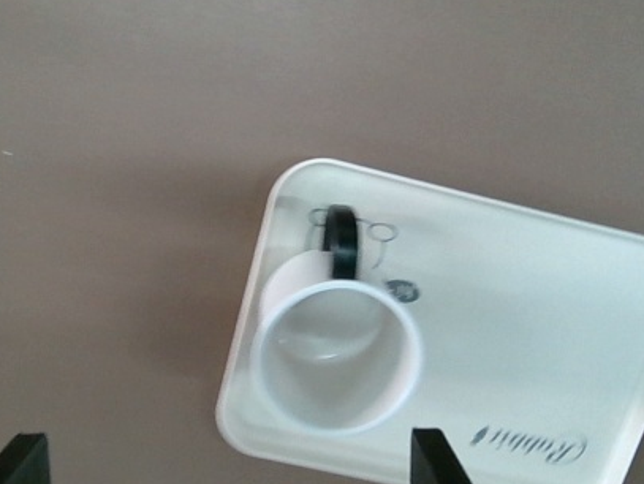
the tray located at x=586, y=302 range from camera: 45 centimeters.
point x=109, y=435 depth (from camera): 44 centimeters.
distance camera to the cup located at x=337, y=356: 43 centimeters.
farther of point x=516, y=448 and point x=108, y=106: Point x=516, y=448.
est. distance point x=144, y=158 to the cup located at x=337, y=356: 19 centimeters.
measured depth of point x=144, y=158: 39 centimeters.
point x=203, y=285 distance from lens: 42 centimeters.
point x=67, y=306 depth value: 41 centimeters.
